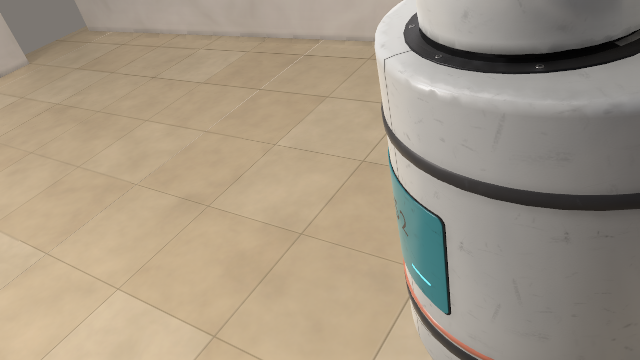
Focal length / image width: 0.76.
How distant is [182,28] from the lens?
3808mm

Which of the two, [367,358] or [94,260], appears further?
[94,260]

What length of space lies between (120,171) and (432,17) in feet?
7.21

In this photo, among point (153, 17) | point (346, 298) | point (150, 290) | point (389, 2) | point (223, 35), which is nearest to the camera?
point (346, 298)

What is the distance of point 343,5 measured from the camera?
2914 mm

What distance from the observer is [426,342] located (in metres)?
0.52

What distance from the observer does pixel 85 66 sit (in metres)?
3.68

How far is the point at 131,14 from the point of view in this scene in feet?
13.27

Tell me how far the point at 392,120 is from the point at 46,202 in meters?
2.22

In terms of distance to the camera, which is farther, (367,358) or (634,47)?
(367,358)

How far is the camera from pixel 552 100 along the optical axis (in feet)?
0.88

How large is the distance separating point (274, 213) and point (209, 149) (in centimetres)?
65.0

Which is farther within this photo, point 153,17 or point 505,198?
point 153,17

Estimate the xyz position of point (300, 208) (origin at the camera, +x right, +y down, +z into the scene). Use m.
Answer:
(-0.071, 0.104, 1.798)

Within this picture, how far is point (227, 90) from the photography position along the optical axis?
9.170 ft

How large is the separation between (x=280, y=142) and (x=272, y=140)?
1.95 inches

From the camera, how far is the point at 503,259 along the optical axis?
0.35 m

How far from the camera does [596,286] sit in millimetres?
335

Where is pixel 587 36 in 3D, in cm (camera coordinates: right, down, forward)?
(15.7, -8.4, 28.8)

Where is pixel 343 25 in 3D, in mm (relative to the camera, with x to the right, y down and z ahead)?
(143, -943, 2997)

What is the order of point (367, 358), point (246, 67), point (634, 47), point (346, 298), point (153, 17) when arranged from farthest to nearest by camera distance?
point (153, 17), point (246, 67), point (346, 298), point (367, 358), point (634, 47)

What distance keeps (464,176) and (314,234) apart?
1358 mm

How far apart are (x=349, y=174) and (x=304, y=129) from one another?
451 millimetres
